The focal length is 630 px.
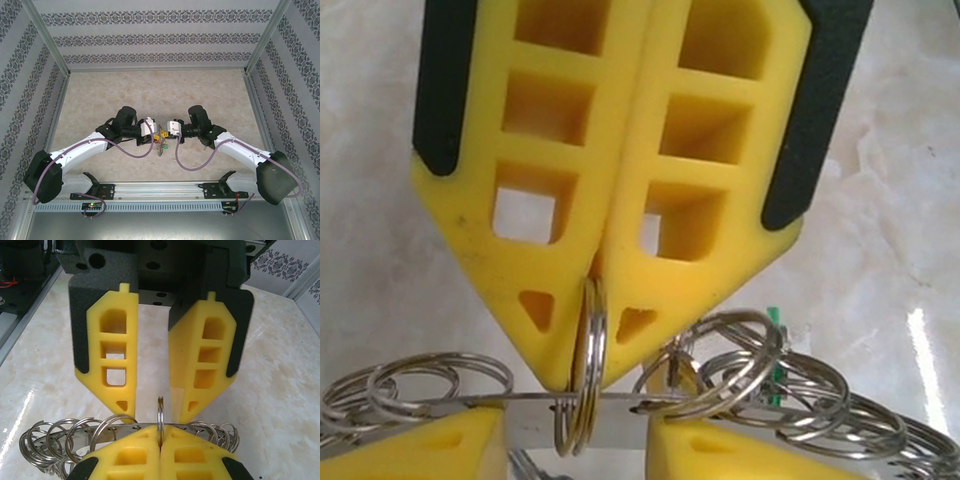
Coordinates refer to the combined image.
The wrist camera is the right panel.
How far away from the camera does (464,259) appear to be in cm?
7.8

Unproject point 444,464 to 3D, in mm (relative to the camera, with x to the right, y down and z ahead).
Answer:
(-23, 26, 72)

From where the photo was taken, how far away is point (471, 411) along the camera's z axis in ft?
0.287

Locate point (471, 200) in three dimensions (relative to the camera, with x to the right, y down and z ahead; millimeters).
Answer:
(-21, -5, 75)

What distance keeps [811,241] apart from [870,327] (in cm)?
4.4

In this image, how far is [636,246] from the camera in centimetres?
8.1

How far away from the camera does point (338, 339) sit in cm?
27.2

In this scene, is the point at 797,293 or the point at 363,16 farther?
the point at 363,16

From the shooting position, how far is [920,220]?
0.291m

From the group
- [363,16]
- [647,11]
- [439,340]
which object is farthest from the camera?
[363,16]

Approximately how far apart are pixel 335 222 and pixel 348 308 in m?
0.052

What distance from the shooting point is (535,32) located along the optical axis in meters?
0.079

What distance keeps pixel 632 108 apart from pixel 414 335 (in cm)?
22.9

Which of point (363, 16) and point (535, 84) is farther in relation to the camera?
point (363, 16)

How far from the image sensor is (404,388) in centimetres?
26.1

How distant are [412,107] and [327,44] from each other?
0.295ft

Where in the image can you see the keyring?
[742,376]

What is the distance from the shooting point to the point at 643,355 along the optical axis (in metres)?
0.086
